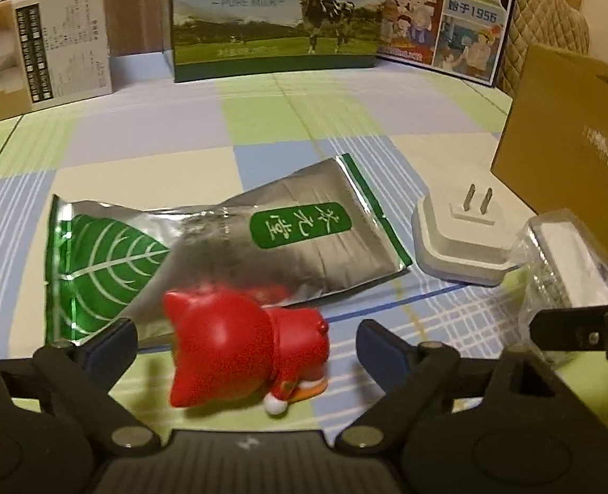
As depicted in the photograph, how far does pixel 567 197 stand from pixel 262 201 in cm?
24.2

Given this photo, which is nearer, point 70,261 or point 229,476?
point 229,476

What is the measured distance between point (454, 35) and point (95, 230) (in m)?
0.538

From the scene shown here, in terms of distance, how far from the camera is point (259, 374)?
0.497 ft

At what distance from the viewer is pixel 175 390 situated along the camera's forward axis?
0.465 ft

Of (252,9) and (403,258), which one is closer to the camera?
(403,258)

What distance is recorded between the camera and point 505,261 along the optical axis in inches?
8.93

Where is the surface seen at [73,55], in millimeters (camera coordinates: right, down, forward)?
(-225, -193, 311)

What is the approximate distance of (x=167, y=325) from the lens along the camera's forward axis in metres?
0.172

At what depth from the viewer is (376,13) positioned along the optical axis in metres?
0.436

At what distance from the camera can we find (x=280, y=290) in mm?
185

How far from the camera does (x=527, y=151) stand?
0.289 metres

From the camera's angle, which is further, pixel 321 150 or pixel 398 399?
pixel 321 150

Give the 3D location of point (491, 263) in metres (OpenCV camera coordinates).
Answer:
(0.118, 0.011, 0.227)

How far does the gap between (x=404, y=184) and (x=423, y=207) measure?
0.064 m

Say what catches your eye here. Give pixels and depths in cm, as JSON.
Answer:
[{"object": "white plug adapter", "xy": [459, 232], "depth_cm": 22.1}, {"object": "white-beige box", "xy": [31, 47], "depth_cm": 27.9}]

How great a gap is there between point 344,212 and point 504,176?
0.636ft

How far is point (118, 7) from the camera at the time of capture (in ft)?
3.261
